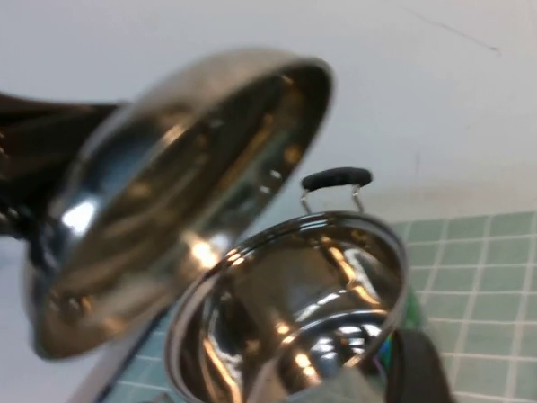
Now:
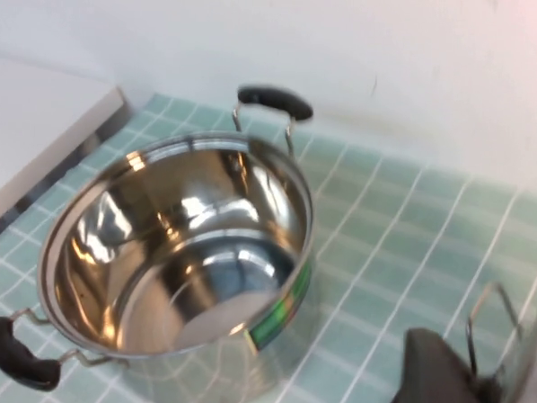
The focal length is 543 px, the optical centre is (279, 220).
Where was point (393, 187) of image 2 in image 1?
[468, 239]
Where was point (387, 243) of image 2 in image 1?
[482, 284]
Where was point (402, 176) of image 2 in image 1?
[473, 228]
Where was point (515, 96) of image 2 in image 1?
out of view
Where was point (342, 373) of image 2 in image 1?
out of view
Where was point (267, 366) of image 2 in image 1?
out of view
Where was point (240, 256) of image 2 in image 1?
[343, 338]
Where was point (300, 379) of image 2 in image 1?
out of view
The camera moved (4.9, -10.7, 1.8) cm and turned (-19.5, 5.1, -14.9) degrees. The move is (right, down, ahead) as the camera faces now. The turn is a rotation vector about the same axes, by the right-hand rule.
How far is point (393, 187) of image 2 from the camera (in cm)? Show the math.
Same point in image 1: (468, 239)
Lens distortion: small
Corrected for the turn = (468, 239) rotated by (19.5, -5.1, 14.9) degrees = (433, 96)
Parallax in y = 96 - 187 = -91 px
Pixels from centre = 96 - 220 = -124 px
Depth = (focal length * move down - pixels from centre * move ahead) / parallax = (543 * (-10.7) - (-124) * 1.8) / (-91) = (-5810.1 - (-223.2)) / (-91) = -5586.9 / (-91) = 61.4 cm
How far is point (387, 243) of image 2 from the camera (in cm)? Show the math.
Same point in image 1: (482, 284)
Lens distortion: small
Corrected for the turn = (482, 284) rotated by (19.5, -5.1, 14.9) degrees = (430, 143)
Parallax in y = 143 - 243 = -100 px
Pixels from centre = 143 - 220 = -77 px
Depth = (focal length * move down - pixels from centre * move ahead) / parallax = (543 * (-10.7) - (-77) * 1.8) / (-100) = (-5810.1 - (-138.6)) / (-100) = -5671.5 / (-100) = 56.7 cm
